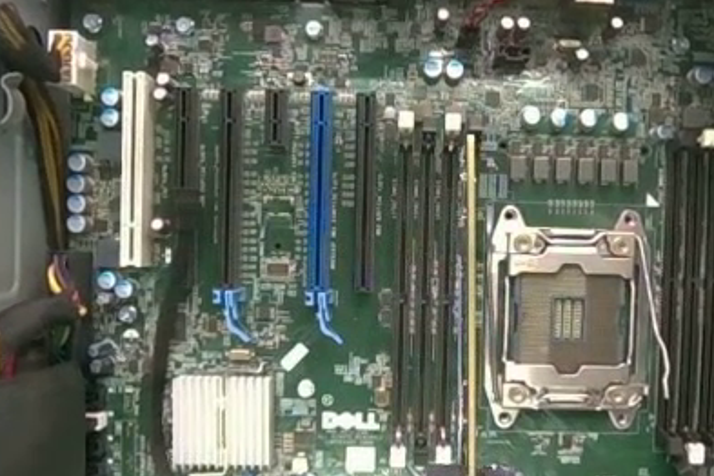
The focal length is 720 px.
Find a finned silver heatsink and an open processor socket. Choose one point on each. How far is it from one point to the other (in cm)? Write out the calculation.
Finned silver heatsink: at (220, 422), depth ≈ 32.7 cm
Open processor socket: at (567, 322), depth ≈ 33.4 cm
Gap across the image ≈ 16.6 cm
Depth gap = 33.4 − 32.7 = 0.7 cm
Total distance = √(gap across the image² + depth gap²) = √(16.6² + 0.7²) = 16.6 cm
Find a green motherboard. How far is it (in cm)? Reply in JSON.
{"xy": [289, 280], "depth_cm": 33.2}
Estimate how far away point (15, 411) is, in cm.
25.4
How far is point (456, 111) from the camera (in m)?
0.331
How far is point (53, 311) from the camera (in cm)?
26.9
